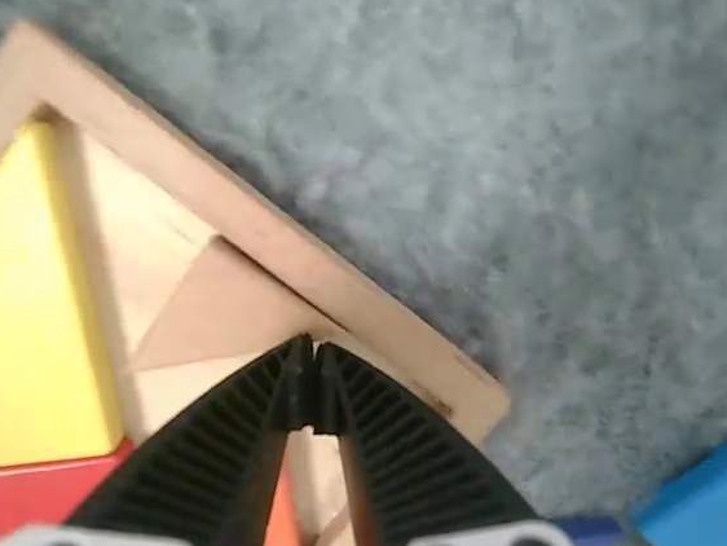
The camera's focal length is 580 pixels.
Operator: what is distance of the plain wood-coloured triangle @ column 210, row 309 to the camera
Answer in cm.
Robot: 12.4 centimetres
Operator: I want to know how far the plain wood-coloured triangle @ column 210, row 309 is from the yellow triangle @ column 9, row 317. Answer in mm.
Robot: 39 millimetres
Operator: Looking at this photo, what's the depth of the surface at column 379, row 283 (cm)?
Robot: 12.8 centimetres
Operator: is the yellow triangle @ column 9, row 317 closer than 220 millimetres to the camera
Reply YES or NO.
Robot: YES
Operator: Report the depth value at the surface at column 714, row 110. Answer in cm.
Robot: 12.3 centimetres
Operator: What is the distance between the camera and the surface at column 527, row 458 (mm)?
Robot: 143 millimetres
